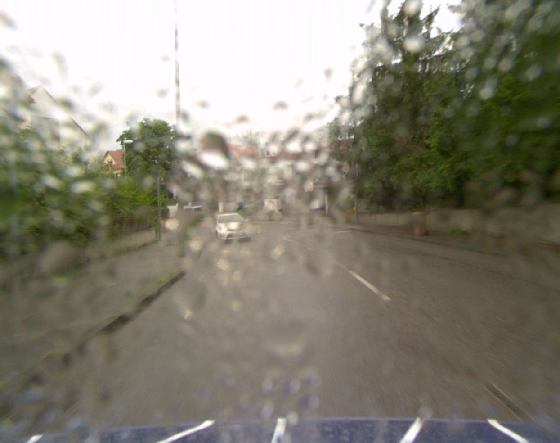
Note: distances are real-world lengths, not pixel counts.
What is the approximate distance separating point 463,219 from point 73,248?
13.6 metres

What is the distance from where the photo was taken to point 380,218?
2388 centimetres

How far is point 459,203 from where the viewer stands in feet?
55.7

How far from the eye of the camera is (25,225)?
8.58m

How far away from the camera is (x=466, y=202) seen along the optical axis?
1472cm

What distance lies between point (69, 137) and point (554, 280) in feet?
127

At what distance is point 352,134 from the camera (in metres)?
24.4

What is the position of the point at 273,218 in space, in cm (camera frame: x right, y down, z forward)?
(-62, -34, 3966)

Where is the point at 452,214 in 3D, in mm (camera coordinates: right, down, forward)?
(7061, -306, 16726)

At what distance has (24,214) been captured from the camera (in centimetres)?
836

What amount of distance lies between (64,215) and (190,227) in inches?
1167

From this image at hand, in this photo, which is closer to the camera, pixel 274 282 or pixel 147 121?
pixel 274 282

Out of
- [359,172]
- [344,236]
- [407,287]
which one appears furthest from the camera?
[359,172]

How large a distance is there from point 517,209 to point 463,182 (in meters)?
1.81

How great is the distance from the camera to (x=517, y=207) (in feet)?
43.0

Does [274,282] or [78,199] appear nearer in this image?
[274,282]

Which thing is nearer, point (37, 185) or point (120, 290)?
point (120, 290)

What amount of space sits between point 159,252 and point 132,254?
996mm

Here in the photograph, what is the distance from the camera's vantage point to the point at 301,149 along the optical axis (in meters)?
58.1

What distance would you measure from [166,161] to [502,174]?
5856cm

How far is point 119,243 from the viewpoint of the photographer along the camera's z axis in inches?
583

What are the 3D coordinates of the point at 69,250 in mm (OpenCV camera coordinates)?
(-5672, 779, 11095)

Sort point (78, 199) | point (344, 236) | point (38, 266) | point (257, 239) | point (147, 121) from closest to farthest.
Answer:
point (38, 266)
point (78, 199)
point (344, 236)
point (257, 239)
point (147, 121)
